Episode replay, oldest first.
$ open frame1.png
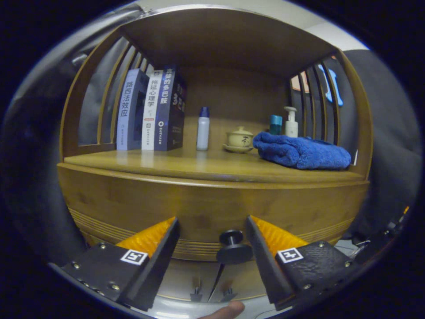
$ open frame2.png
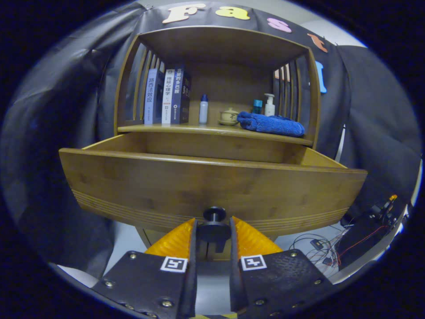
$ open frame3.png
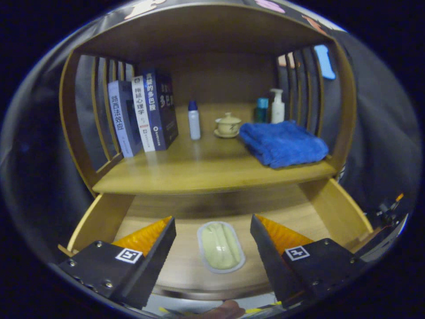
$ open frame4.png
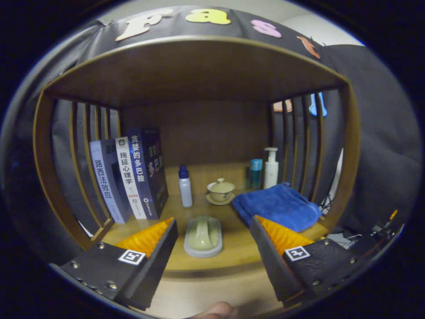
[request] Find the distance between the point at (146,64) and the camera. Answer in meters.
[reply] 0.155m
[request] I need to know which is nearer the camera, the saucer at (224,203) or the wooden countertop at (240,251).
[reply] The wooden countertop
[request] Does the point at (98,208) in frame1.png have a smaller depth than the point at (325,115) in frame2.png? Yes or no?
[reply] Yes
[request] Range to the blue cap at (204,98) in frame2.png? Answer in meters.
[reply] 0.536m
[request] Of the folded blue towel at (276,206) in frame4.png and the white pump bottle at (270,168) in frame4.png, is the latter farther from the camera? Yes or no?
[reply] Yes
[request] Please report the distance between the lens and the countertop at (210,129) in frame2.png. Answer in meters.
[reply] 0.324m
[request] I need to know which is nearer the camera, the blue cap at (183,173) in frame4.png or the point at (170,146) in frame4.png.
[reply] The blue cap at (183,173) in frame4.png
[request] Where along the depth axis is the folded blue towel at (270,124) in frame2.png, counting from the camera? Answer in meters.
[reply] 0.353m
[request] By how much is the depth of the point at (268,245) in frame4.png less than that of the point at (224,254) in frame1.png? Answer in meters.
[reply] 0.031m
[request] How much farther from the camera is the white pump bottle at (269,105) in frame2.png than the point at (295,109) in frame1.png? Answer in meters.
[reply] 0.160m
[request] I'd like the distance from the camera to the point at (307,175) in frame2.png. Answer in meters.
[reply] 0.140m
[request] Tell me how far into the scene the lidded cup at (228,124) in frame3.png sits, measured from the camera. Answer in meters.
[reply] 0.407m
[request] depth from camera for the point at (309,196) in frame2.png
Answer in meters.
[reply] 0.151m
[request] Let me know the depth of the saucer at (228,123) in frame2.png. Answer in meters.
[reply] 0.546m
